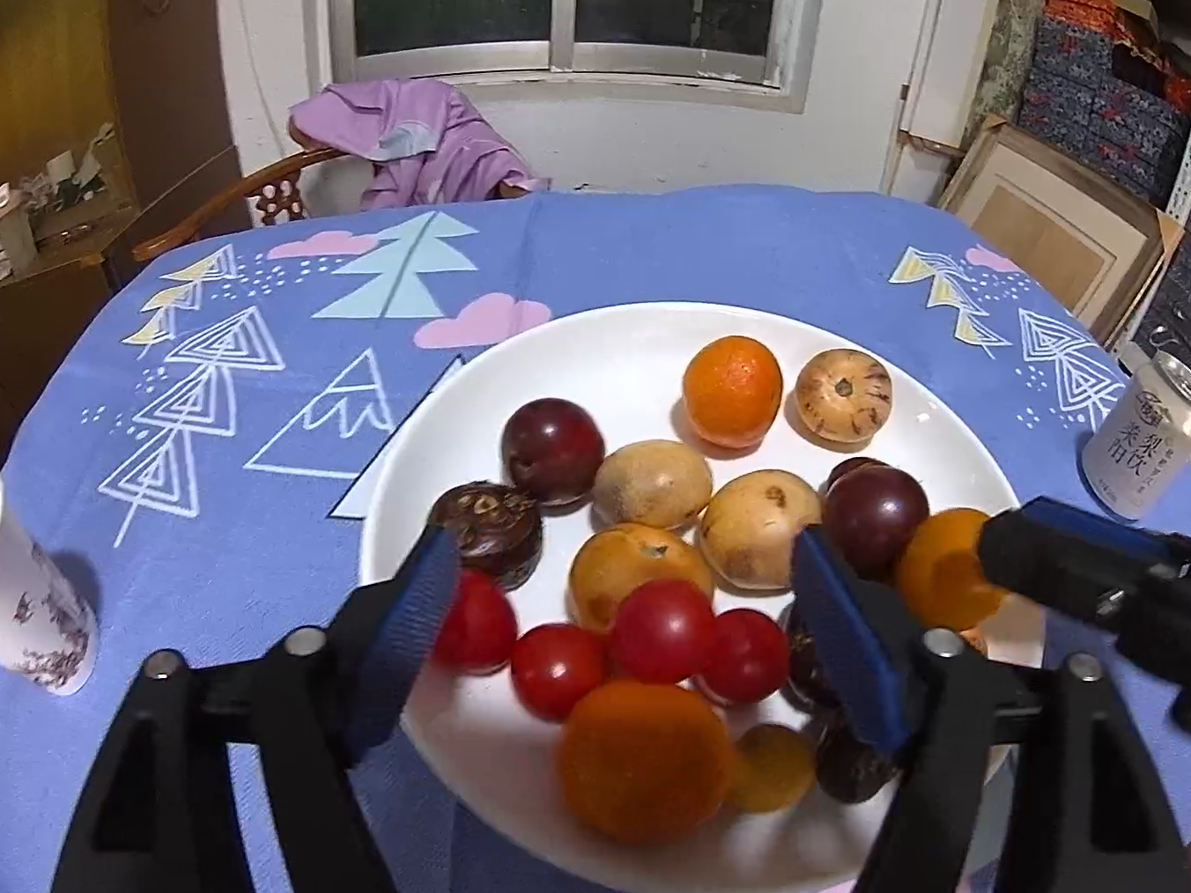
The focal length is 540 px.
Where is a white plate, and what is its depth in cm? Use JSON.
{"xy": [619, 361], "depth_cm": 26.1}
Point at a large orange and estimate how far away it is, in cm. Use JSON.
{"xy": [731, 385], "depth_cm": 21.6}
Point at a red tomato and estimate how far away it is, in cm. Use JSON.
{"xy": [560, 663], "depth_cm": 13.7}
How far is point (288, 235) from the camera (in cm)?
38.3
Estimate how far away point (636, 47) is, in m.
1.122
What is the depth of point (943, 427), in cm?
22.7
